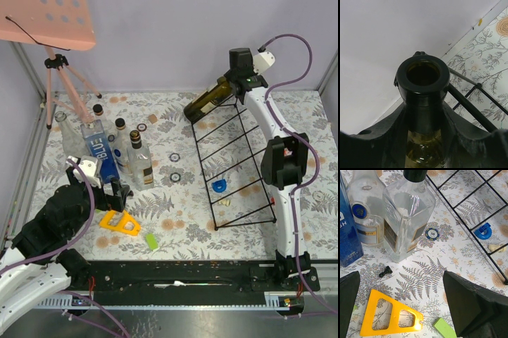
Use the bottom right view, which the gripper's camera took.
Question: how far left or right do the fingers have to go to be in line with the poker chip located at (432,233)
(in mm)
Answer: right by 83mm

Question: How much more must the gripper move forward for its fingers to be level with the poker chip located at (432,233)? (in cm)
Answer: approximately 24.0cm

